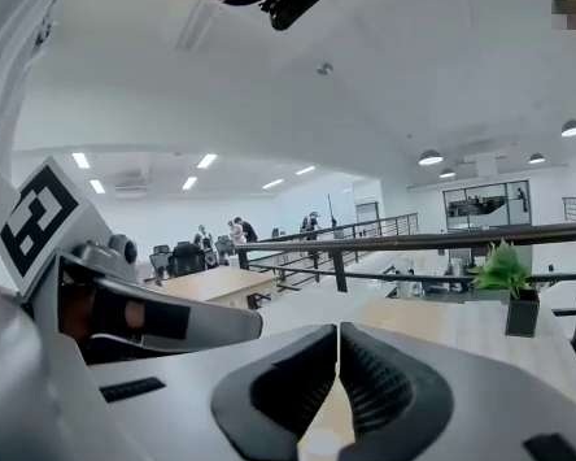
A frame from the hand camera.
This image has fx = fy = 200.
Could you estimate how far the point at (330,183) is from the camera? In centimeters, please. 496.4 cm
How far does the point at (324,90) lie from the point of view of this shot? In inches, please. 108.7 in
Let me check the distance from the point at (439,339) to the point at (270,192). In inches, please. 212.6 in
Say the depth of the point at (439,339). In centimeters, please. 40.7 cm
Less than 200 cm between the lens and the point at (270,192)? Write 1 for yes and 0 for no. 0
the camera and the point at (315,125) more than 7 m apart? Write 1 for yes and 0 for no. 0
